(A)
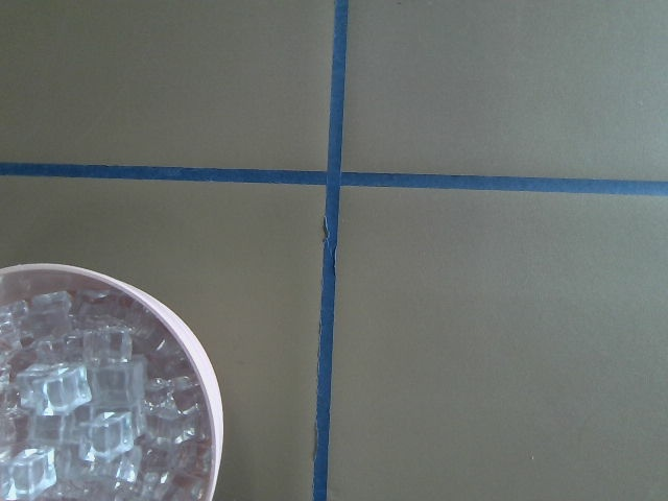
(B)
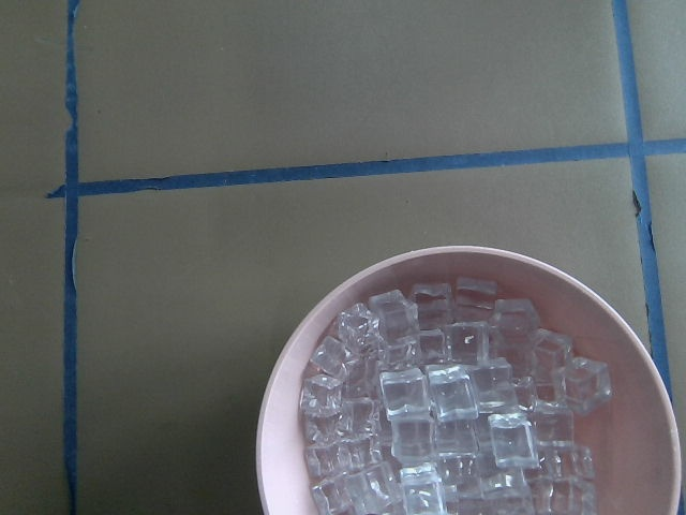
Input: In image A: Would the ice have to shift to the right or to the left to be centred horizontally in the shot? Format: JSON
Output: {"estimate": "right"}
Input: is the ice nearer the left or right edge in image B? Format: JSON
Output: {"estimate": "right"}
